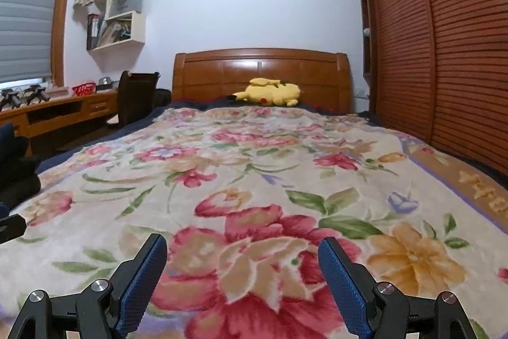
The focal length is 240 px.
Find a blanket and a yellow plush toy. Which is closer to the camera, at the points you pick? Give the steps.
Blanket: pixel (243, 335), depth ~ 17.6 cm
Yellow plush toy: pixel (264, 91), depth ~ 162.0 cm
Comparison: 17.6 < 162.0
Closer: blanket
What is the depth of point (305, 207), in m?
0.41
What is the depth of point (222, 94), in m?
1.84
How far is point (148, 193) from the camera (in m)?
0.47
